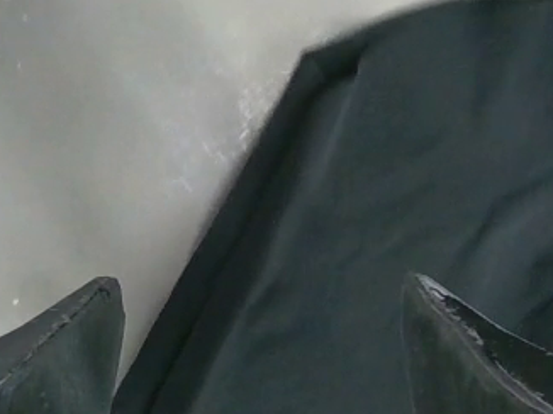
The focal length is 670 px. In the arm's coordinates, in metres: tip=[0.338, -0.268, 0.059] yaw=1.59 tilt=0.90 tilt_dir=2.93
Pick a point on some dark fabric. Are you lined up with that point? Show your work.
Dark fabric: at (523, 151)
Spot straight below the gripper: (219, 274)
Error right in the image ≈ 0.101 m
Error up in the image ≈ 0.036 m
Image right, in the arm's axes = (cos(yaw), sin(yaw)) = (cos(1.59), sin(1.59)) = (-0.019, 1.000)
Image up, in the arm's axes = (-sin(yaw), cos(yaw)) = (-1.000, -0.019)
Move = error right · image right + error up · image up = 0.101 · (-0.019, 1.000) + 0.036 · (-1.000, -0.019) = (-0.038, 0.100) m
Target = tip + move = (0.338, -0.268) + (-0.038, 0.100) = (0.300, -0.168) m
Length of the move = √((-0.038)² + 0.100²) = 0.107 m
Lined up (within 0.02 m)? 0.107 ≥ 0.02, so no
